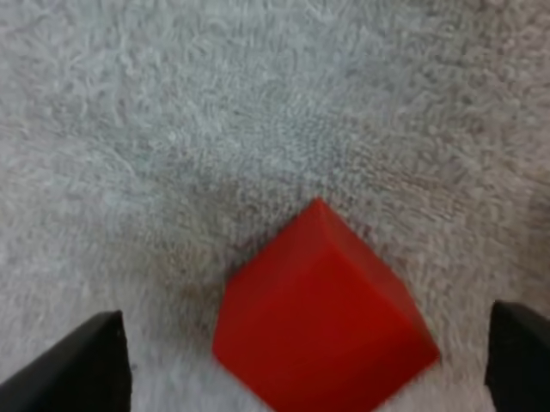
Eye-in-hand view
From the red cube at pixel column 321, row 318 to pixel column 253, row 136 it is 56 mm.
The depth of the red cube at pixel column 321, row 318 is 121 mm.
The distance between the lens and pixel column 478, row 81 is 143 mm.
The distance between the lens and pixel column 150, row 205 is 155 mm.
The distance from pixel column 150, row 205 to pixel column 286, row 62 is 57 mm.
